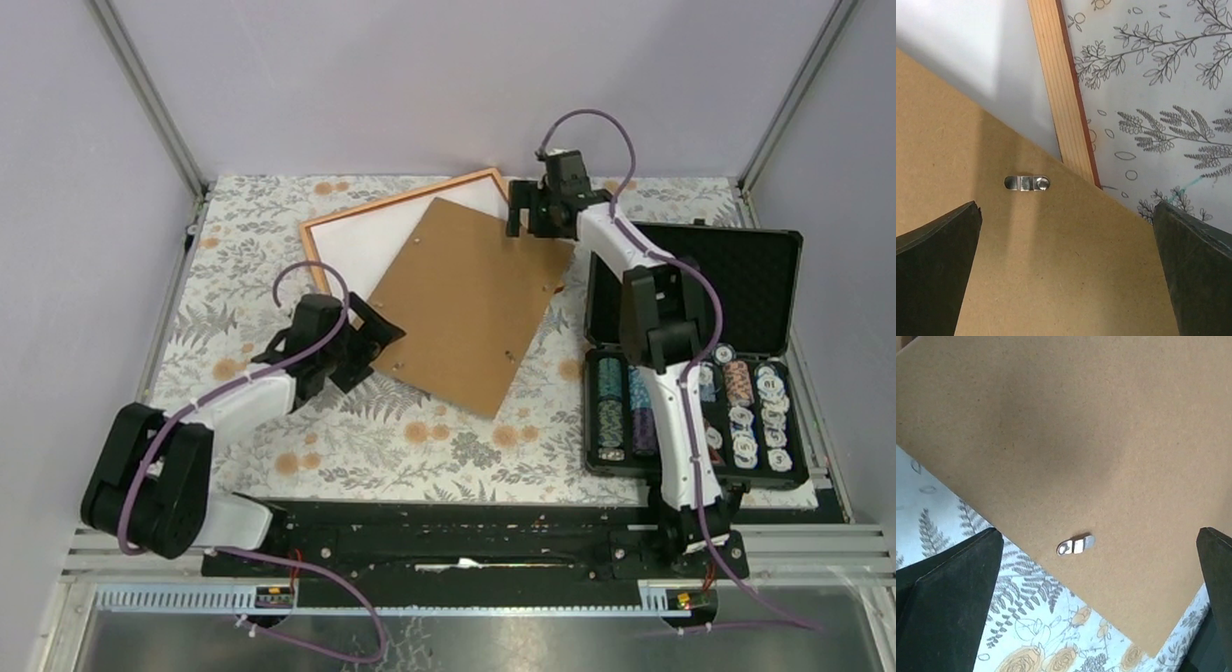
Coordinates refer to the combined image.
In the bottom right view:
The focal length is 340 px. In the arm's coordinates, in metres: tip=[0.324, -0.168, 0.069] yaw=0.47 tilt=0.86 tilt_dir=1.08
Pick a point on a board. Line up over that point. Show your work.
Board: pixel (1109, 430)
Going straight down, the gripper lands at: (1063, 509)
Offset right in the picture ~ 0.031 m
Offset up in the picture ~ 0.035 m
Picture right, in the arm's axes = (cos(yaw), sin(yaw)) = (cos(0.47), sin(0.47)) = (0.892, 0.453)
Picture up, in the arm's axes = (-sin(yaw), cos(yaw)) = (-0.453, 0.892)
Move = offset right * picture right + offset up * picture up = 0.031 * (0.892, 0.453) + 0.035 * (-0.453, 0.892) = (0.012, 0.045) m
Goal = tip + move = (0.324, -0.168) + (0.012, 0.045) = (0.336, -0.123) m
Distance to move = sqrt(0.012**2 + 0.045**2) = 0.047 m
Lined up before moving (within 0.02 m)? 0.047 >= 0.02, so no
